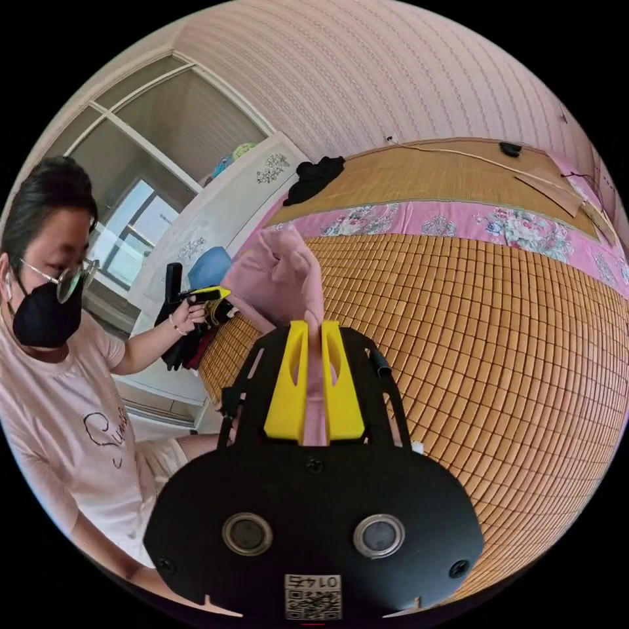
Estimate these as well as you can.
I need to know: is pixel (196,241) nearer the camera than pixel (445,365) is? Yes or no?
no
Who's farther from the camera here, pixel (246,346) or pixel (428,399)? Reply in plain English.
It would be pixel (246,346).
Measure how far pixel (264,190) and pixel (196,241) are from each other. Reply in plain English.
Estimated: 66.6 cm.
